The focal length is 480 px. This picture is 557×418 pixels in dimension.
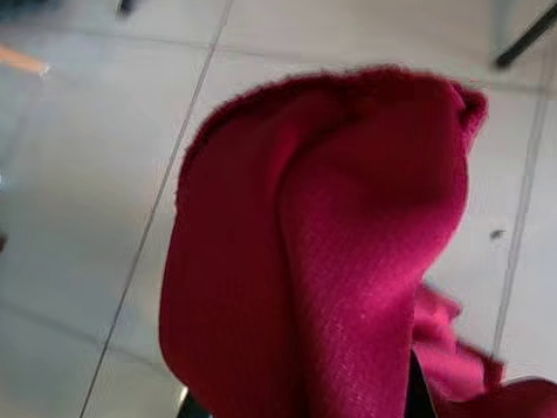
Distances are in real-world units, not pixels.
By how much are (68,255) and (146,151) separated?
9.82 inches

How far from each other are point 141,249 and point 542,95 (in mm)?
704

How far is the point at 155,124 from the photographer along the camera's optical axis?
0.90m

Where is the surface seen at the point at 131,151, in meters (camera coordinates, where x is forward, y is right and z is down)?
(0.899, -0.282, -0.111)

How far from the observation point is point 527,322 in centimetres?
66.1

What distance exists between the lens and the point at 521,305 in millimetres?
668

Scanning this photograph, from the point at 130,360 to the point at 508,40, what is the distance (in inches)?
32.25

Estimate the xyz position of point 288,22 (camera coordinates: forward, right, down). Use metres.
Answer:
(0.864, 0.018, -0.345)

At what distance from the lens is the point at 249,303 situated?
0.07 metres

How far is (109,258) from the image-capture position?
2.862 ft

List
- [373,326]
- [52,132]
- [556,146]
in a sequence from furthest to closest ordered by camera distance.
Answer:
[52,132] > [556,146] > [373,326]

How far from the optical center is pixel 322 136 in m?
0.07

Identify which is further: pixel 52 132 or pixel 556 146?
pixel 52 132

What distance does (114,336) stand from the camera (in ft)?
2.77

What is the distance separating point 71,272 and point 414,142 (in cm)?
92.7

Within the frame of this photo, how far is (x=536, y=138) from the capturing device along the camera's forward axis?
0.71 metres

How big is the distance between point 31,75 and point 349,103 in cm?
112.4

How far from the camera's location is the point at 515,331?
0.66 metres

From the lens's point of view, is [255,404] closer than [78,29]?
Yes

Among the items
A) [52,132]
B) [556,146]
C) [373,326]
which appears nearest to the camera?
[373,326]

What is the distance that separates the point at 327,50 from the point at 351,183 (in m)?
0.82

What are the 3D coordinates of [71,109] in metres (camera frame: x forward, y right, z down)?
(0.963, -0.429, -0.207)

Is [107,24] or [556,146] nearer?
[556,146]
